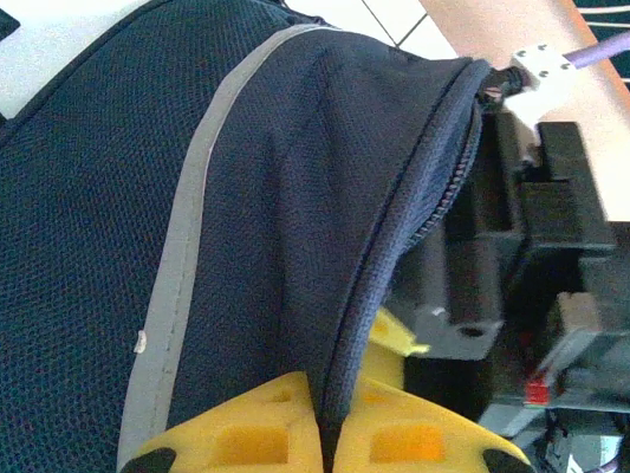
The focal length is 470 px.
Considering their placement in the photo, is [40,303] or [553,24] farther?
[553,24]

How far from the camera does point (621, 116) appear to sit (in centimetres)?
56.2

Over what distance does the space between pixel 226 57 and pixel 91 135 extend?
2.43 inches

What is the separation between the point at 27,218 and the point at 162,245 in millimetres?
54

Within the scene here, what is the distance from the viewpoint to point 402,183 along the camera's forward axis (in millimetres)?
83

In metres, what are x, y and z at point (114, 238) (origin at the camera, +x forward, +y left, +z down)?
(0.162, 0.070, 0.001)

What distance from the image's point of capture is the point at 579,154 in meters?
0.115

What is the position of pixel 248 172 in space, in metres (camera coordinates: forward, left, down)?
(0.139, 0.020, -0.019)

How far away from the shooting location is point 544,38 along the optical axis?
545mm

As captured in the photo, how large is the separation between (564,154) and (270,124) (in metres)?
0.081

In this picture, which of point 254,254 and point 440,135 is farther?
point 254,254

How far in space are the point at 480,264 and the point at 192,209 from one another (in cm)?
9.0

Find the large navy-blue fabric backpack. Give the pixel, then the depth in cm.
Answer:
(77,263), 15.9 cm

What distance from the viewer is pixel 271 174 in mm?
131

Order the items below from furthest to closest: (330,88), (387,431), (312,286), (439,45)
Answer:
(439,45) → (330,88) → (312,286) → (387,431)

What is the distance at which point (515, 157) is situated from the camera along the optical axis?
0.376 ft

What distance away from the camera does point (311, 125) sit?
12.6cm

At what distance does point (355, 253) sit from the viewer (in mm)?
84
